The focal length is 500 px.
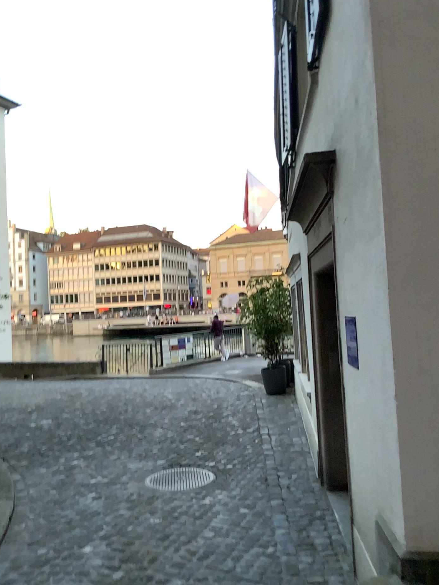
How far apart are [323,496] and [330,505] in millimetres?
215

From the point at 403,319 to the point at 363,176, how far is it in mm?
686

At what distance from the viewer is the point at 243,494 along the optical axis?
14.8ft

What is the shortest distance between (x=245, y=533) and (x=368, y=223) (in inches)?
105

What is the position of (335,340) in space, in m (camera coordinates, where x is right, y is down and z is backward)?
(1.01, 0.42, -4.35)

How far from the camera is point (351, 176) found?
2.51 metres

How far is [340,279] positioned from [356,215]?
0.65 meters

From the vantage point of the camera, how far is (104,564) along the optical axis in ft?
11.1

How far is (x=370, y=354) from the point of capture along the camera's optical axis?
2.31 meters

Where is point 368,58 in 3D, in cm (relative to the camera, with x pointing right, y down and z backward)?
(61, -96, -203)

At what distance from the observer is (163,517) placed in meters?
4.07

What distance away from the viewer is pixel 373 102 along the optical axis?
2.01 meters

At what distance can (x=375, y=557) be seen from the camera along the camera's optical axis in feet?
7.33

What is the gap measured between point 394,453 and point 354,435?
1.30 ft

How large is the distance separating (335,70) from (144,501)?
144 inches

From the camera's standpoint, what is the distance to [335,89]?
285cm

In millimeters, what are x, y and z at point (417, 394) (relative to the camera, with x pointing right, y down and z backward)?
(770, 398, -1947)

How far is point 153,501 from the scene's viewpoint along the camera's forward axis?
4.36 metres
